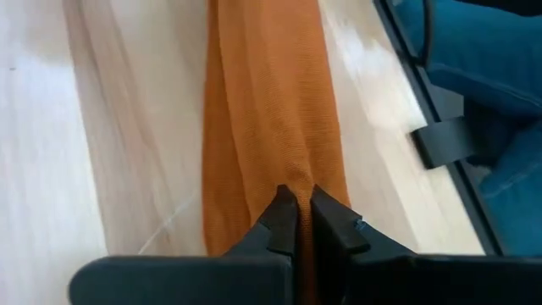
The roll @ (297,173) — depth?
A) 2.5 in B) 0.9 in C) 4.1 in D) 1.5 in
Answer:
C) 4.1 in
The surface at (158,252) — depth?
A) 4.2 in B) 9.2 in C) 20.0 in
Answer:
A) 4.2 in
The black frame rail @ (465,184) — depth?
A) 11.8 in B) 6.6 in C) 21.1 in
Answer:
B) 6.6 in
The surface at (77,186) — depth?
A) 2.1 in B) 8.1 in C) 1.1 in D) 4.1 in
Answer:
D) 4.1 in
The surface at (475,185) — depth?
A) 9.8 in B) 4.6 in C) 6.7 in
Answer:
C) 6.7 in
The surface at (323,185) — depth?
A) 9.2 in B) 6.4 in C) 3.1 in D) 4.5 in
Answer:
D) 4.5 in
